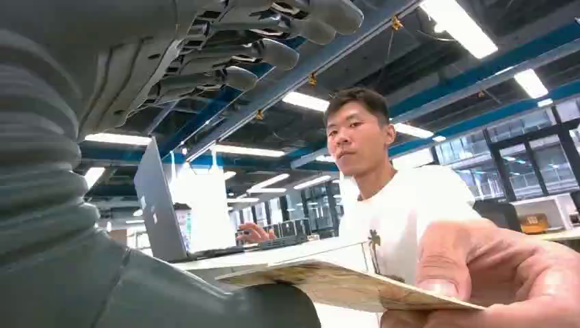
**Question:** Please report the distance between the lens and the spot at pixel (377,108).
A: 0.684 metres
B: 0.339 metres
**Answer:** A

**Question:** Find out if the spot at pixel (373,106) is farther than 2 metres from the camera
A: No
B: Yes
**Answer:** A

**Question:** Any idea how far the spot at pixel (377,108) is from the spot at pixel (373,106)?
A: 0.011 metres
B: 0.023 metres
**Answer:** A

